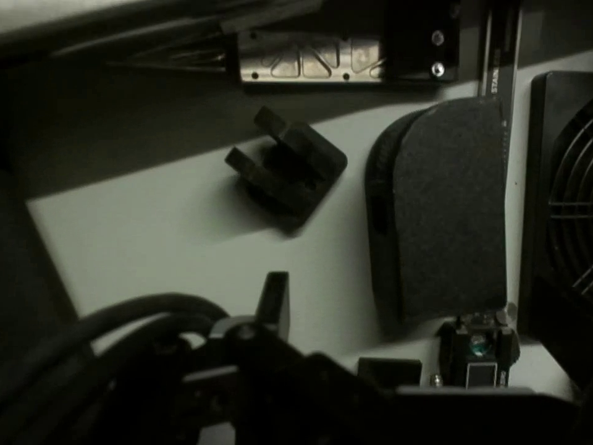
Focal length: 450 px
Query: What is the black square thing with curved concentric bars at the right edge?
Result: It looks like a fan with a protective grille, partly cut off by the edge of the photo.
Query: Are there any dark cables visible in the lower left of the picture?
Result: Yes, a couple of thick dark cables curve through the lower left.
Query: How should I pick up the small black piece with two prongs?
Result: Grip it across the sides of its solid body, keeping clear of the nearby objects.
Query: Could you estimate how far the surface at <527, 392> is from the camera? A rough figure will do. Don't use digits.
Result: nine centimetres
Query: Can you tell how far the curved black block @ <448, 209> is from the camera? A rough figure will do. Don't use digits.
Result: sixteen centimetres
